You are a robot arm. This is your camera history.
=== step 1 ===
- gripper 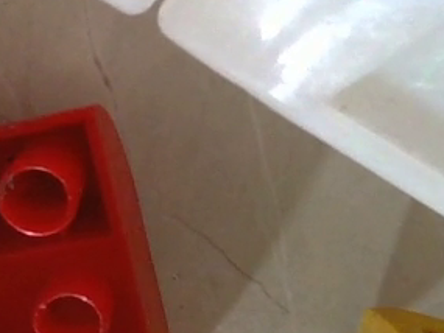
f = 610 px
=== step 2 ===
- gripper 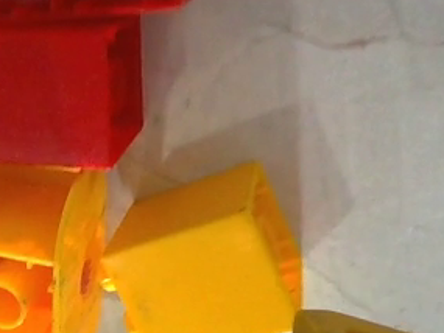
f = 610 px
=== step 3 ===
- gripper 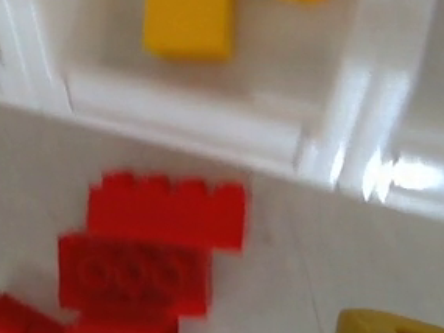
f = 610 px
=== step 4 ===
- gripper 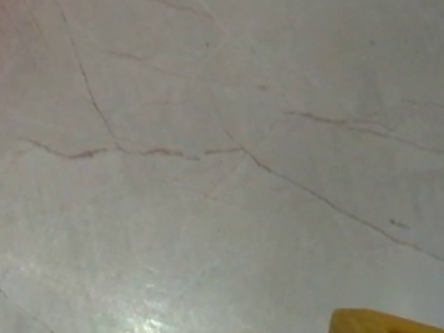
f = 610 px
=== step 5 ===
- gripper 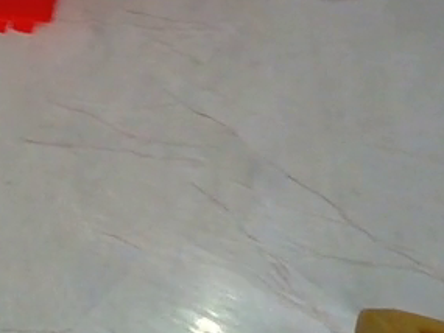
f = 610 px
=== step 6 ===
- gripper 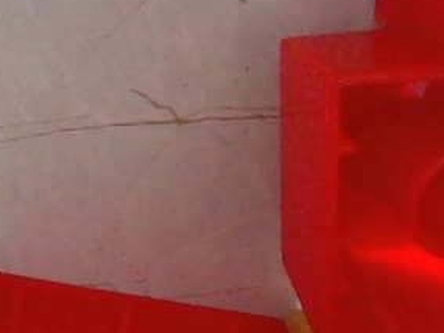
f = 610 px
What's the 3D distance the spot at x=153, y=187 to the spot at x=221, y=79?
2 cm
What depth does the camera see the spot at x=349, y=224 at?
7 cm
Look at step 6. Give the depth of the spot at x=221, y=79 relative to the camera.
8 cm
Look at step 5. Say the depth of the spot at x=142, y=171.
22 cm
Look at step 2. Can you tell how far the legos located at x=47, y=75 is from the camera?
13 cm
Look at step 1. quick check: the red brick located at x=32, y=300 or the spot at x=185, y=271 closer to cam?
The red brick located at x=32, y=300
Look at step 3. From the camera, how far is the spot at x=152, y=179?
25 cm
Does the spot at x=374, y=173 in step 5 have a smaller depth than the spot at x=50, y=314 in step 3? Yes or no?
Yes
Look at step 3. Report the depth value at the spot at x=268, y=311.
27 cm
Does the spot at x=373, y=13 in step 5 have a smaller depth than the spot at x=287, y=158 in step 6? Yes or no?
No
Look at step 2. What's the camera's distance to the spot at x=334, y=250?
17 cm
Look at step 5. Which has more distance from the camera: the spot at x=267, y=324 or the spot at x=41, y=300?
The spot at x=41, y=300
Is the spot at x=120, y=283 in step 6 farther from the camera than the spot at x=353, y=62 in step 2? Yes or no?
No
